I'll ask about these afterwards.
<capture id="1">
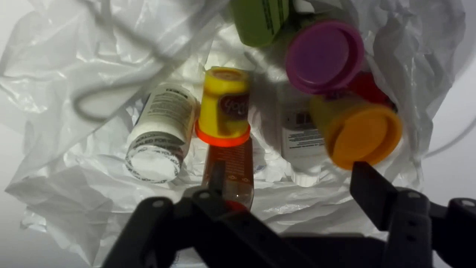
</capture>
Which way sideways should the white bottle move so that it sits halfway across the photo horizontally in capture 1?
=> right
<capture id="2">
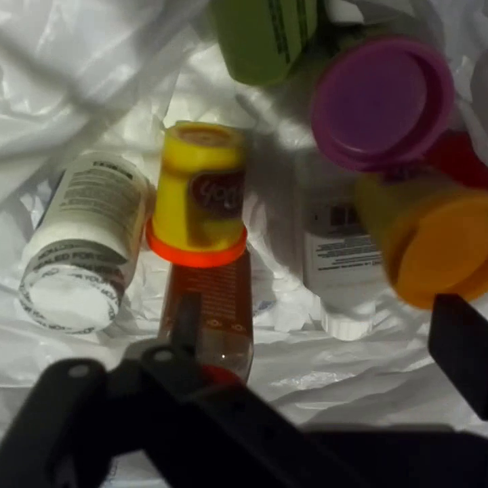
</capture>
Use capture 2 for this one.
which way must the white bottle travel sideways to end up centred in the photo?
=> right
